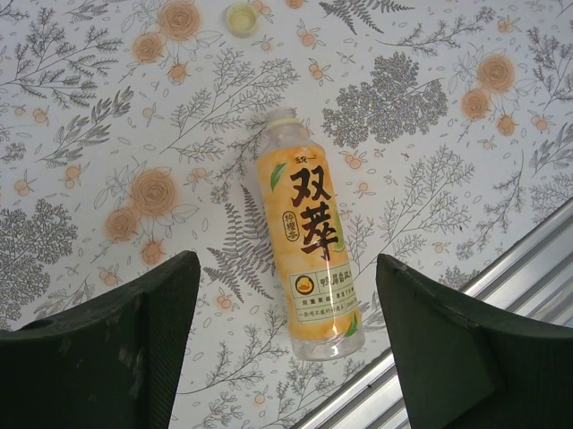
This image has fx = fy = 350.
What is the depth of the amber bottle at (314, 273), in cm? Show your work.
True span ≈ 19.8 cm
Edges: (283, 118), (332, 358)
Apparent span = sqrt((332 - 283)^2 + (358 - 118)^2) = 245 px
Depth = focal length * true span / apparent span = 350 * 19.8 / 245 = 28.3 cm
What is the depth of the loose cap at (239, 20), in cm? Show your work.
True span ≈ 3.1 cm
Edges: (226, 20), (257, 20)
Apparent span = 257 - 226 = 31 px
Depth = focal length * true span / apparent span = 350 * 3.1 / 31 = 35.0 cm
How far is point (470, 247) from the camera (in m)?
0.347
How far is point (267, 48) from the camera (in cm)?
34.6
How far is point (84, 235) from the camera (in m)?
0.324
